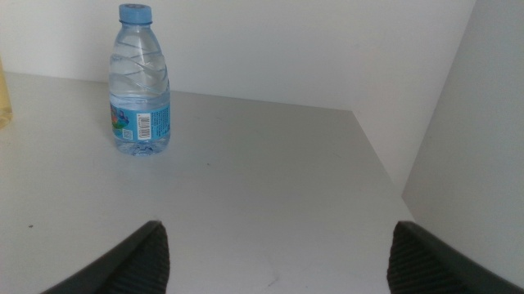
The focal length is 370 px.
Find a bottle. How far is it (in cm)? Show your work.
Location: (139, 81)
Endpoints: (109, 80), (168, 80)
Apparent size = 168 - 109 = 59 px
True size ≈ 6.3 cm
Depth = focal length · true size / apparent size = 370 · 6.3 / 59 = 39.5 cm
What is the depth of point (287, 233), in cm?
35.4
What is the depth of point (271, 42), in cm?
60.5
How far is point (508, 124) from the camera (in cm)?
48.9
